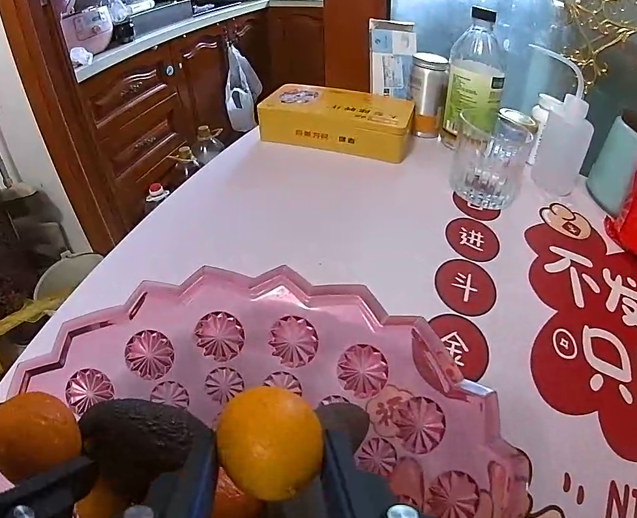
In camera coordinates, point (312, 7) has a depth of 169.7cm.
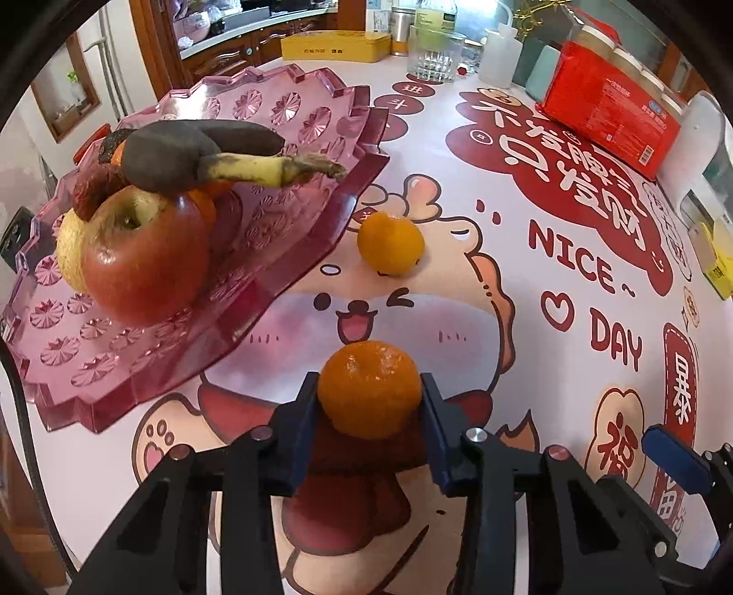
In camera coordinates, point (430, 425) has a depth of 8.8cm.
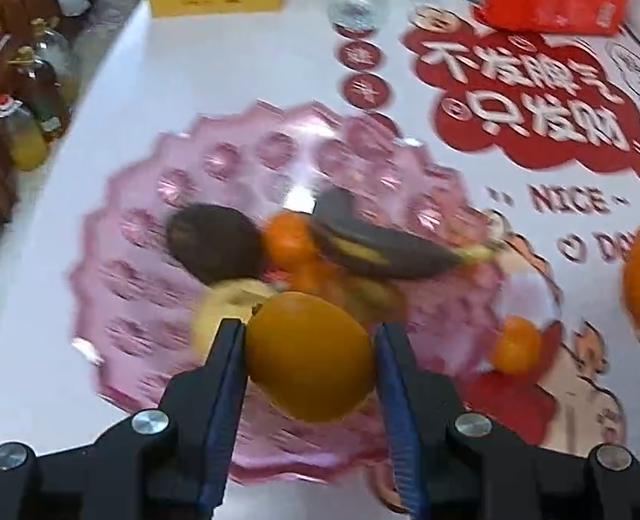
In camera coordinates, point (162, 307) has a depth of 31.2cm.
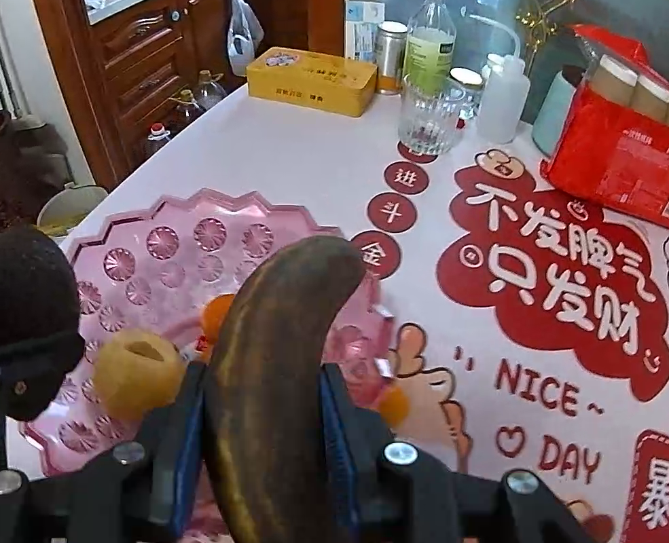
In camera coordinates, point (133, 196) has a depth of 43.5cm.
